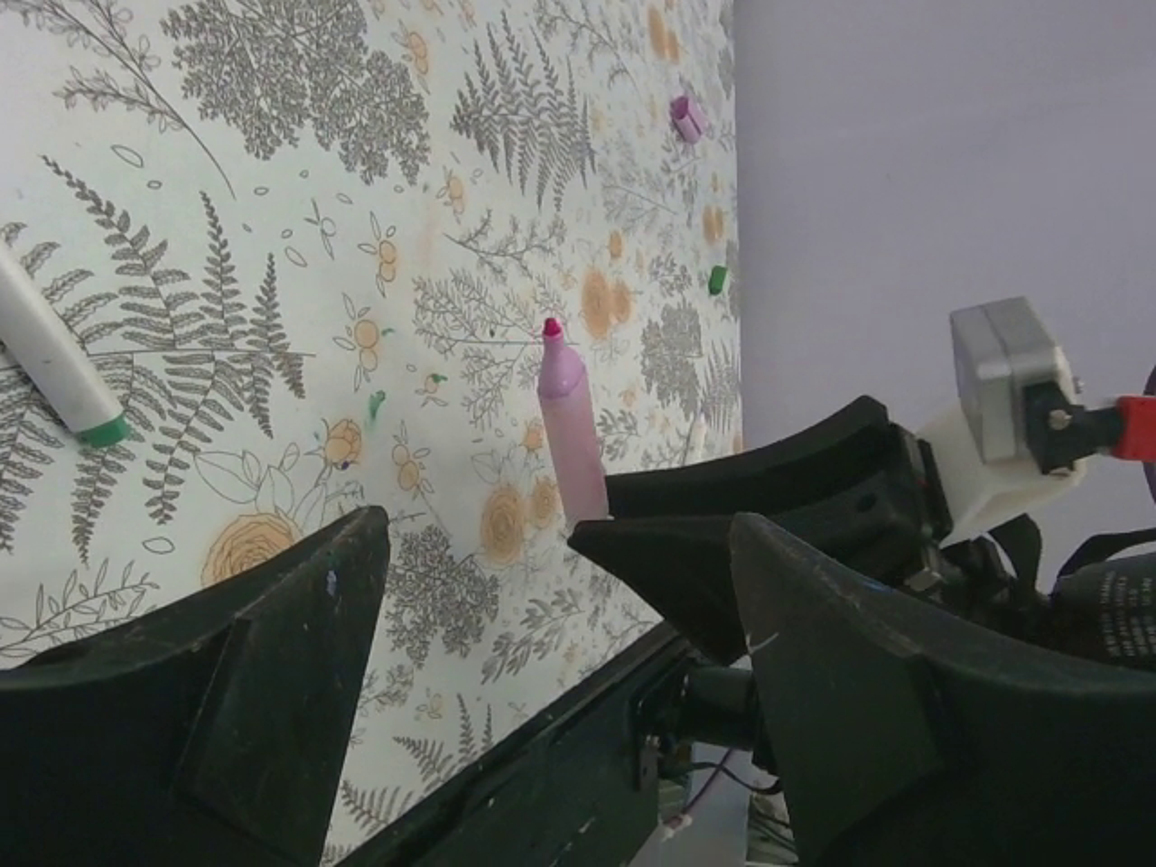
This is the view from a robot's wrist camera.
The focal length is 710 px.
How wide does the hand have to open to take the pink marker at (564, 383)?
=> 1.8 cm
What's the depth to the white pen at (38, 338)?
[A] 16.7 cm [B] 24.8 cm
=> [A] 16.7 cm
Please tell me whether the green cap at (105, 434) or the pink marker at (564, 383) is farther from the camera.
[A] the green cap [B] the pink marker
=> [B] the pink marker
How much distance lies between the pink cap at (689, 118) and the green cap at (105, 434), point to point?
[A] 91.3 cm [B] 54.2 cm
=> [B] 54.2 cm
